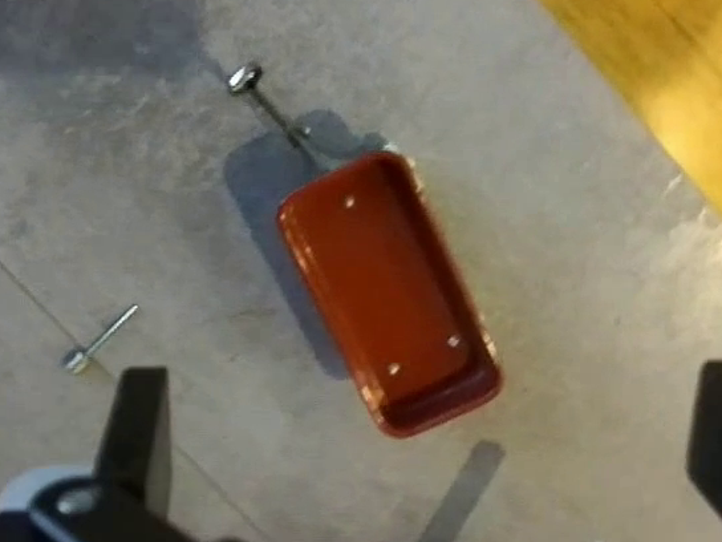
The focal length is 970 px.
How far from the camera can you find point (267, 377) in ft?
1.297

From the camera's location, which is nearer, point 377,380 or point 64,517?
point 64,517

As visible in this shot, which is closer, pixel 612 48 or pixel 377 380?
pixel 377 380

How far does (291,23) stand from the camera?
0.366 meters

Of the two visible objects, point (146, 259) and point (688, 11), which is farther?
point (688, 11)

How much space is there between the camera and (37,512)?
0.109 meters

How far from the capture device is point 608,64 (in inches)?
43.77

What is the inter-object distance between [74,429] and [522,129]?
0.714 feet

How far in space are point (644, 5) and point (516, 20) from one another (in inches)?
31.35

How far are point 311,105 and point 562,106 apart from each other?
93 mm

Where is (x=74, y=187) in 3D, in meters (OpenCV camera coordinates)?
(-0.114, -0.033, 0.378)

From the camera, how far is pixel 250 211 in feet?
1.249

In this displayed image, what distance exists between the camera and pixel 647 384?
1.306 ft

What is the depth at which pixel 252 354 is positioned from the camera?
393mm

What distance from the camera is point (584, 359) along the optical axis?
1.298ft

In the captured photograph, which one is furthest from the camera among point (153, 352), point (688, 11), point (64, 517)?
point (688, 11)

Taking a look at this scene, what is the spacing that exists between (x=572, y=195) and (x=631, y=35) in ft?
2.585

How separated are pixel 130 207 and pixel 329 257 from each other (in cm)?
8.4

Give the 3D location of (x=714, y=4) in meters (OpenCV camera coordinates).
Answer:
(0.373, -0.284, 1.102)

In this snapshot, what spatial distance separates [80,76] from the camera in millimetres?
369

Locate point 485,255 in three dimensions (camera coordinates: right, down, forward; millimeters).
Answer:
(47, -6, 386)

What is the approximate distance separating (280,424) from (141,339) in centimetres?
6.7

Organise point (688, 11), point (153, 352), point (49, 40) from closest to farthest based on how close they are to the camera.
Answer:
point (49, 40)
point (153, 352)
point (688, 11)
